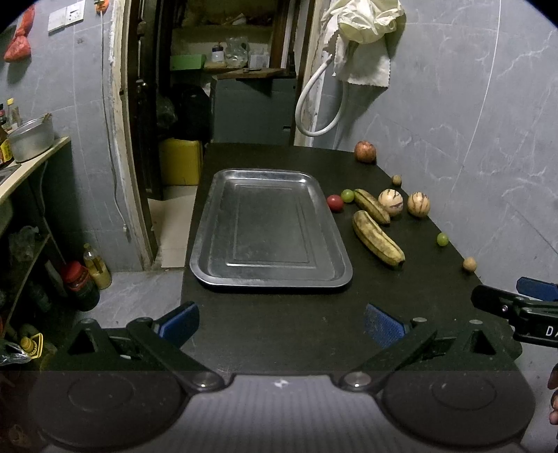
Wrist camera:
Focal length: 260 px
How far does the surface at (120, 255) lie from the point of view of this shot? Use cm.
112.3 centimeters.
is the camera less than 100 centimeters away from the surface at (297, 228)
Yes.
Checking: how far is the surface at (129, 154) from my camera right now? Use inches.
34.3 inches.
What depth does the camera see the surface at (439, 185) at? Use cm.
46.8 centimeters.
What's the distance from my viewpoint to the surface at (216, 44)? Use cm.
161.2 centimeters.
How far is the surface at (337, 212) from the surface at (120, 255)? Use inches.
44.7 inches.
